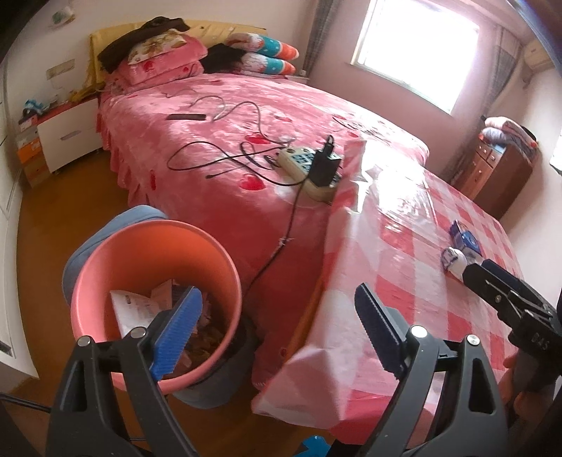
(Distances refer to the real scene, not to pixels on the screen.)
how far apart pixel <362, 249> and pixel <213, 393> about 14.4 inches
Quick one: depth of pixel <362, 249>? about 7.4 inches
What is the depth value of pixel <230, 186>? about 15.0 inches
Along the viewing direction, how far away is pixel <376, 306>? about 3.4 inches
what is distance of pixel <99, 220> to the camera about 30.9 inches
Camera-to-pixel <266, 48> range? about 56.4 inches
